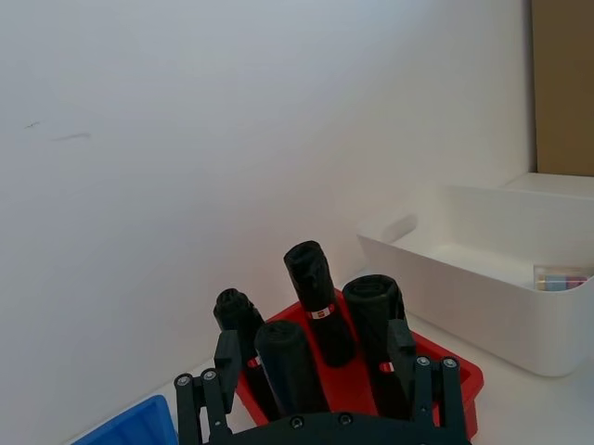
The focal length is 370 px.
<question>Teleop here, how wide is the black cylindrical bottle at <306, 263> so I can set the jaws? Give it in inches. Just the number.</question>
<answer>1.4</answer>
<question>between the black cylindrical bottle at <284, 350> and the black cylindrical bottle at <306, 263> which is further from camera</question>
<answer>black cylindrical bottle at <306, 263></answer>
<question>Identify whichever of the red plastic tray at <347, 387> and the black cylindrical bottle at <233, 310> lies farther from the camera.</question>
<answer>red plastic tray</answer>
